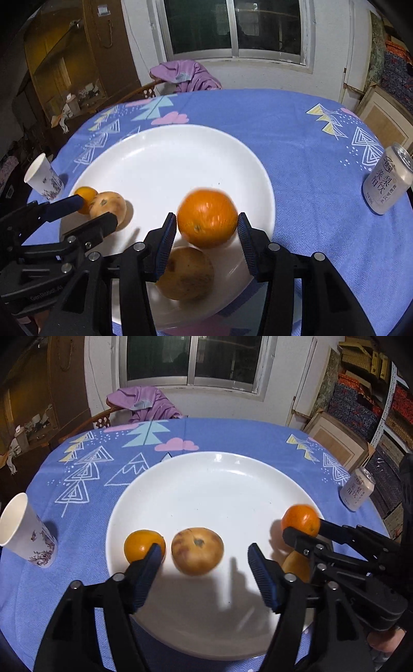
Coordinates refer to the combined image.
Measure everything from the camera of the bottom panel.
width of the yellow-brown pear-like fruit seen at <197, 550> in scene - 5cm
depth at the small orange seen at <140, 545> - 12cm
farther target (the yellow-brown pear-like fruit seen at <197, 550>, the large white plate seen at <206, 490>) - the large white plate
d(the small orange seen at <140, 545>, the large white plate seen at <206, 490>) - 12cm
